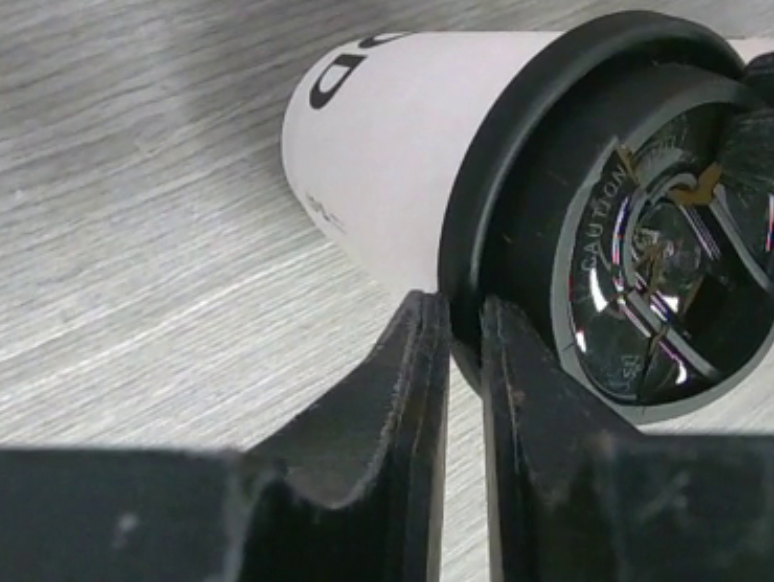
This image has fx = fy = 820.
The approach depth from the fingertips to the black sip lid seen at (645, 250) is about 1 cm.
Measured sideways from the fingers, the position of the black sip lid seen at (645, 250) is 3 cm right.
